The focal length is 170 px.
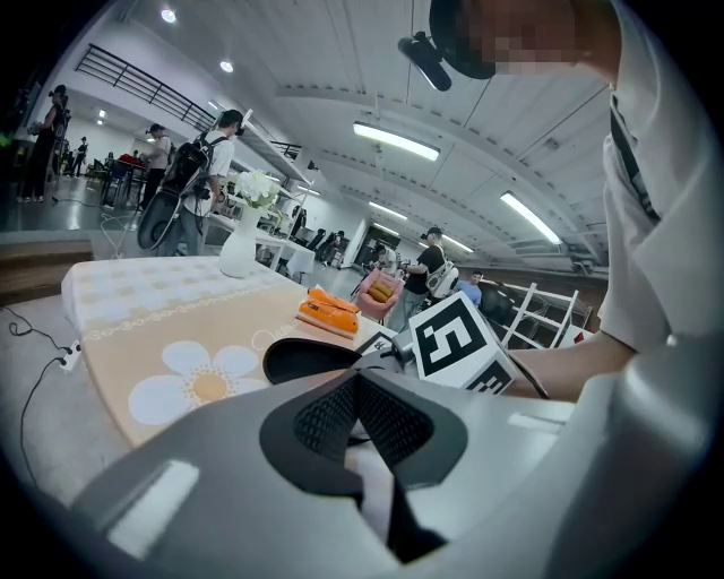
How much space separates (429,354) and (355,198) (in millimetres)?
5088

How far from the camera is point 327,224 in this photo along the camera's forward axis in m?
4.753

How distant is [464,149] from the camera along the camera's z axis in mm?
1742

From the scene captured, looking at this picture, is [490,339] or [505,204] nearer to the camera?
[490,339]

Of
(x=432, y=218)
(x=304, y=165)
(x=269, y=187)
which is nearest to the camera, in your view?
(x=269, y=187)

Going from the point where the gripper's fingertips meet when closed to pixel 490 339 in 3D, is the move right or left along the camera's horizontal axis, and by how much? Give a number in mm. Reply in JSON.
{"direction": "right", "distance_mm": 79}

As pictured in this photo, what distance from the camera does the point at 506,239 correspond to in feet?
10.676

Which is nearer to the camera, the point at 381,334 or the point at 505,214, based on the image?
the point at 381,334

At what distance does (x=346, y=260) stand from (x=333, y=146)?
2885 mm

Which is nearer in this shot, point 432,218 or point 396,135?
point 396,135

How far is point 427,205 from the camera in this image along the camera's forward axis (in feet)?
12.533

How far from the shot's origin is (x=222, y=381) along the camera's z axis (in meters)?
0.169

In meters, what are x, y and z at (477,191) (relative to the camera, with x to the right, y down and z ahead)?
(2.118, -1.718, 2.470)

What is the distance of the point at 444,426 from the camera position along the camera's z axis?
5.4cm

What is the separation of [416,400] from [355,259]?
194.27 inches

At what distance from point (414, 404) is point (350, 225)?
16.331 ft

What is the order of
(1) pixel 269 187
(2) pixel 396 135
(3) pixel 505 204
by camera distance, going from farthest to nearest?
1. (3) pixel 505 204
2. (2) pixel 396 135
3. (1) pixel 269 187

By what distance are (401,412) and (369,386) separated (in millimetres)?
25

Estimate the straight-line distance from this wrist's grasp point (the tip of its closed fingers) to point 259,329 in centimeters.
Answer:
27.9

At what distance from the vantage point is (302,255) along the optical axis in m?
2.577

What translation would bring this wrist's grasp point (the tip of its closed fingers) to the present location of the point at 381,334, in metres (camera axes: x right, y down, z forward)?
(0.064, 0.098, 0.428)

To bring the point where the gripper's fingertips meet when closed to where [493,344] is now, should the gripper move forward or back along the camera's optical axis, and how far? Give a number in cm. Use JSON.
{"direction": "back", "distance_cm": 1.9}

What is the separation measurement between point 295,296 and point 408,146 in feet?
7.862

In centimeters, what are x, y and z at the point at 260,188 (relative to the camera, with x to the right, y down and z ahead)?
(-24.8, -24.9, 36.0)

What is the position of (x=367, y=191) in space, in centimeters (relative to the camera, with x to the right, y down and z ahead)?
(22.0, -278.4, 458.4)

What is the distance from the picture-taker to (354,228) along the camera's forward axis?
4695 millimetres

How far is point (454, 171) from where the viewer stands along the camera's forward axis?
2.325 metres
